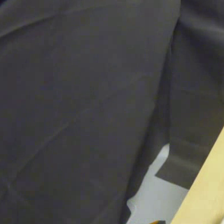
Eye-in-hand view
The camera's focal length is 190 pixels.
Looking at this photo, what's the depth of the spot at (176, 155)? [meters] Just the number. 1.271
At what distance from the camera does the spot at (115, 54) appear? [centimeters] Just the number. 65.4
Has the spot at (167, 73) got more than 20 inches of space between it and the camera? yes
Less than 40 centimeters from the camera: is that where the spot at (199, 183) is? yes
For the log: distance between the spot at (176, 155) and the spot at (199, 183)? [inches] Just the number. 42.2
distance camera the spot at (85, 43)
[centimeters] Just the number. 55.9
